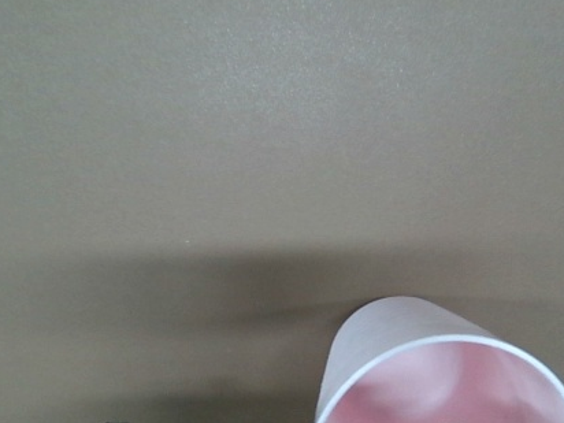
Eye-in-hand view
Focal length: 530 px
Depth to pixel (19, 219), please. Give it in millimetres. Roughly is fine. 213
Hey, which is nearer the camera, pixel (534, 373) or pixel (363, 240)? pixel (534, 373)
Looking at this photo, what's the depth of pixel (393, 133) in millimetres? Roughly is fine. 205
